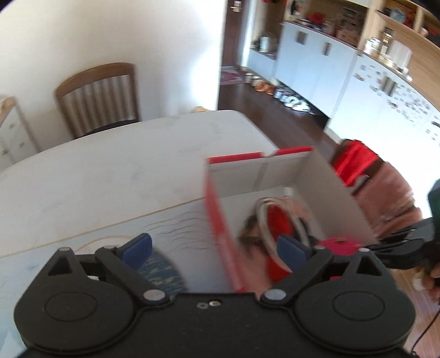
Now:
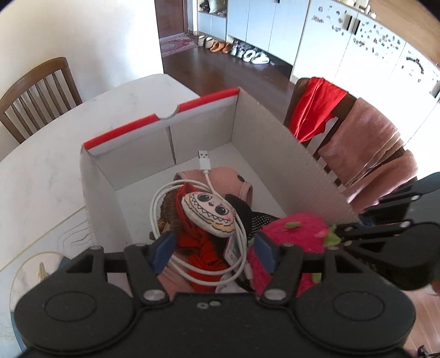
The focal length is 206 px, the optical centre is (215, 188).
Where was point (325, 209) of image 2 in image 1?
[357, 236]
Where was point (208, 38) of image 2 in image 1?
[255, 77]
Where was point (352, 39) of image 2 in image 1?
[386, 100]
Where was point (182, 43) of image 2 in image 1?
[230, 76]
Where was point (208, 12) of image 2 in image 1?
[258, 51]
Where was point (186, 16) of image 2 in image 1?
[236, 50]
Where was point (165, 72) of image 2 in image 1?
hidden
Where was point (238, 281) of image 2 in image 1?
hidden
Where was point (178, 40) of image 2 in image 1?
[226, 72]
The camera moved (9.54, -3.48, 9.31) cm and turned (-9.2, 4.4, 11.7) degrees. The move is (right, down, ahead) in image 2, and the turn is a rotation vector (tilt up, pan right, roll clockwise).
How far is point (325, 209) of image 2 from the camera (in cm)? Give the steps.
Match in image 1: (357, 236)
Lens distortion: too large to triangulate
Depth ≈ 18.6 cm
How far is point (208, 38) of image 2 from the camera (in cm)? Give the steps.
Match in image 1: (255, 77)
Lens distortion: too large to triangulate
Depth ≈ 200.4 cm
